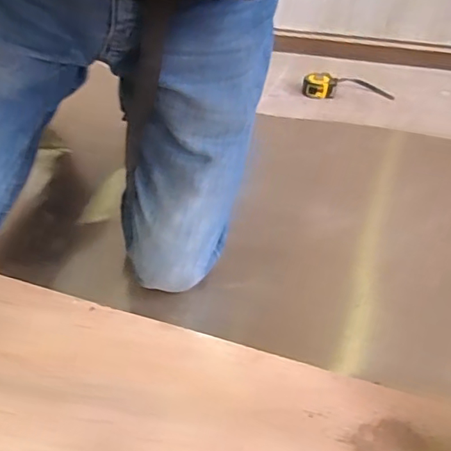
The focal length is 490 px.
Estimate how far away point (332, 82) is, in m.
1.069
